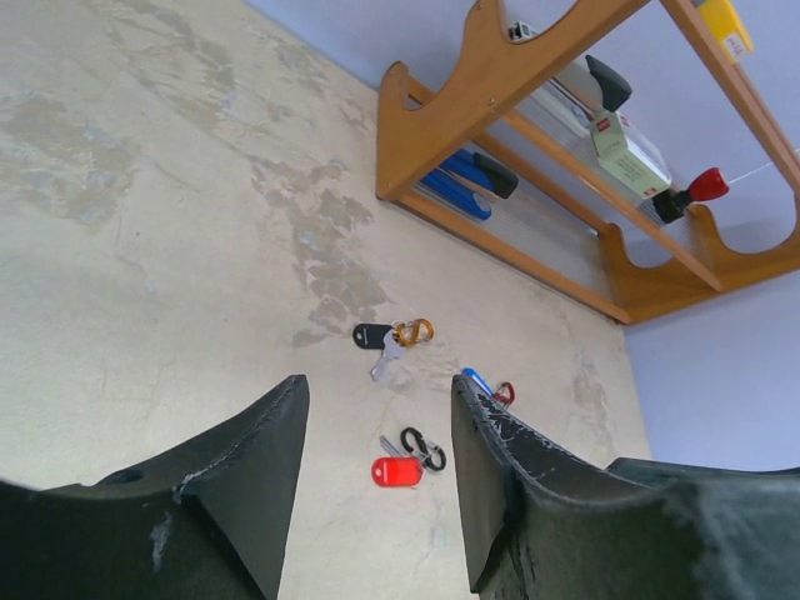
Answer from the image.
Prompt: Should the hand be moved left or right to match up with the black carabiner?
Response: The answer is right.

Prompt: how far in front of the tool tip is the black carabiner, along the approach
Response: Around 10.7 cm forward.

